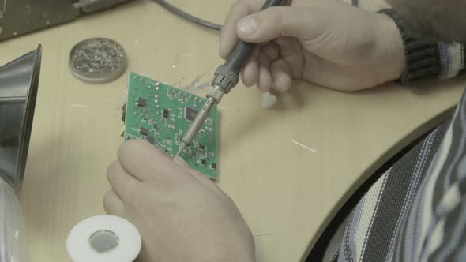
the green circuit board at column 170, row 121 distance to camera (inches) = 28.8
